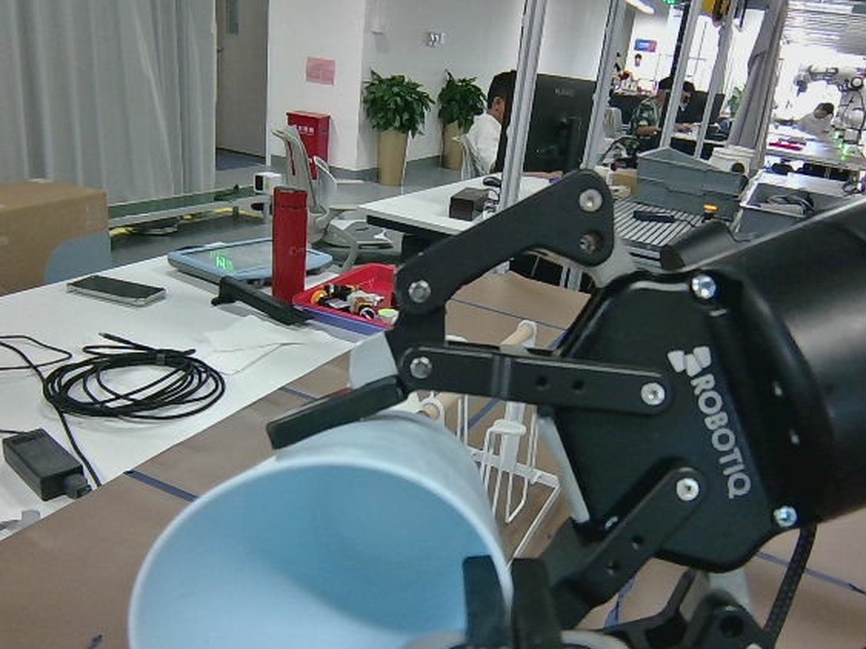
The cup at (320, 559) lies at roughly 20.3 cm from the camera.
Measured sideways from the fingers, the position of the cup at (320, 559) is 5.2 cm left.
